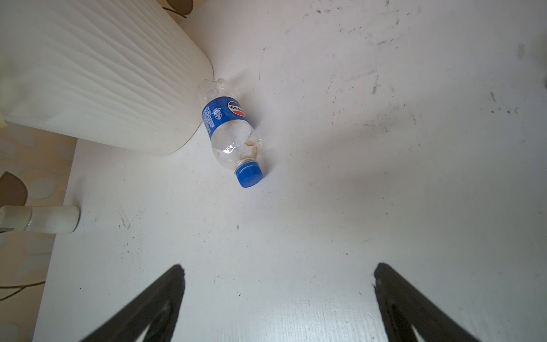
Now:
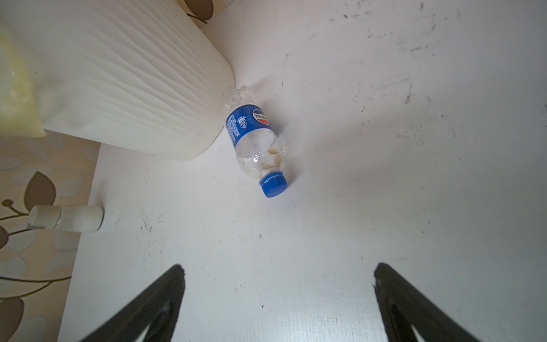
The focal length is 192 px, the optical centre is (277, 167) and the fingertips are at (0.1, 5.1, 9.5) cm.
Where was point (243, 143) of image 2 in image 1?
[218, 134]
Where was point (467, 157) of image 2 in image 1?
[425, 142]
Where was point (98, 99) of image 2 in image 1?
[64, 89]
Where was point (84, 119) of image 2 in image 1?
[50, 110]
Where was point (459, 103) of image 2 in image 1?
[419, 93]
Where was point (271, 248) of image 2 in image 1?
[248, 238]
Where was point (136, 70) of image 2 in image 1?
[105, 60]
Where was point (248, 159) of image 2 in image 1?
[223, 150]
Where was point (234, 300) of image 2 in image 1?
[212, 291]
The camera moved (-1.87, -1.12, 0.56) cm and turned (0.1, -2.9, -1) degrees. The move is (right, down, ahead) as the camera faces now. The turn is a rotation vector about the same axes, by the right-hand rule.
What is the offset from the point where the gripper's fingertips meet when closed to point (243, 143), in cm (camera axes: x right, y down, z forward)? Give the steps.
Same point in image 1: (218, 134)
Lens distortion: small
With the camera's turn undone = (218, 134) rotated by (-0.1, 2.9, 1) degrees = (229, 134)
Shift in x = 229 - 243 = -14 px
Pixels from centre = 229 - 277 = -48 px
Depth = (focal length * move right - pixels from centre * move ahead) / shift = (192 * (-1.87) - (-48) * 0.56) / (-14) = (-359.04 - (-26.88)) / (-14) = -332.16 / (-14) = 23.7 cm
Right of the camera ~ -4.2 cm
Down from the camera ~ -2.8 cm
Offset = (right, down, depth) - fingertips = (-4.2, -2.8, 23.7) - (0.1, 5.1, 9.5) = (-4.3, -7.9, 14.2) cm
Between the fingers? no
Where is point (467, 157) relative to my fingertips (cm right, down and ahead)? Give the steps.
Same point in image 1: (425, 142)
Lens distortion: small
With the camera's turn undone = (425, 142) rotated by (-0.1, 2.9, 1) degrees = (442, 144)
Shift in x = 442 - 467 = -25 px
Pixels from centre = 442 - 277 = 165 px
Depth = (focal length * move right - pixels from centre * move ahead) / shift = (192 * (-1.87) - 165 * 0.56) / (-25) = (-359.04 - 92.4) / (-25) = -451.44 / (-25) = 18.1 cm
Right of the camera = (x - centre x) * depth / focal length = (467 - 277) * 18.1 / 192 = 17.9 cm
Down from the camera = (y - centre y) * depth / focal length = (157 - 167) * 18.1 / 192 = -0.9 cm
Offset = (right, down, depth) - fingertips = (17.9, -0.9, 18.1) - (0.1, 5.1, 9.5) = (17.8, -6.0, 8.6) cm
Between the fingers? no
